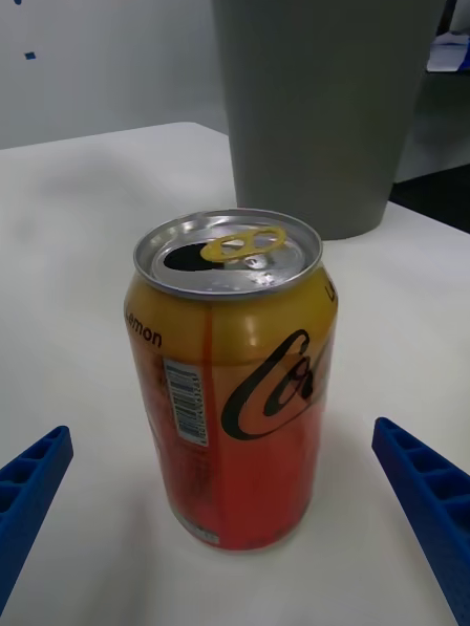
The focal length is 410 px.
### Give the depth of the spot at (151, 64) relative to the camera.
Maybe 143.7cm.

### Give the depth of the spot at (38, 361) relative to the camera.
Maybe 26.5cm.

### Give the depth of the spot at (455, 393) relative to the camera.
Maybe 23.7cm.

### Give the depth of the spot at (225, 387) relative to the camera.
Maybe 10.8cm.

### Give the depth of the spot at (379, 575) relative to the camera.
Maybe 15.9cm.

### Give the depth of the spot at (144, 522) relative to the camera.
Maybe 17.8cm.

